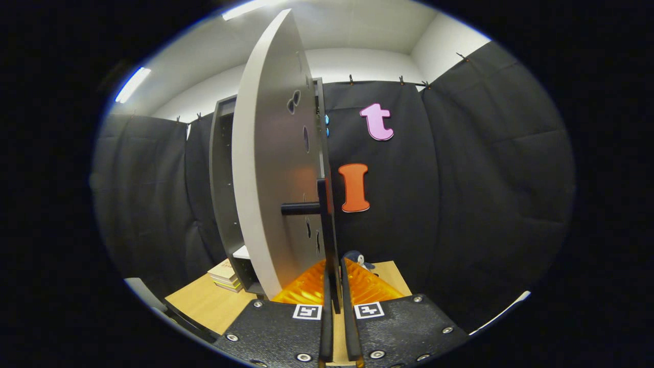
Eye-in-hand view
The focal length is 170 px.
more remote of the shoe cabinet at (x=222, y=179) and the point at (x=438, y=184)	the point at (x=438, y=184)
more remote of the point at (x=317, y=302) and the point at (x=210, y=238)	the point at (x=210, y=238)
camera depth of the point at (x=204, y=225)	95.5 cm
the point at (x=331, y=132) range from camera	87.0 cm
the point at (x=353, y=237) distance from lens	91.9 cm
lens-to-point at (x=405, y=217) distance	86.9 cm
